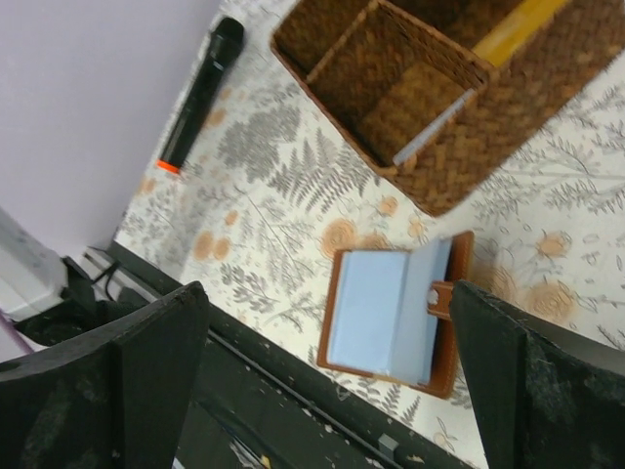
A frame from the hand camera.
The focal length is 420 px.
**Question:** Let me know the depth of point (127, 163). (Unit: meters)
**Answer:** 0.793 meters

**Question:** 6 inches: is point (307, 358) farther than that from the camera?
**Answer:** Yes

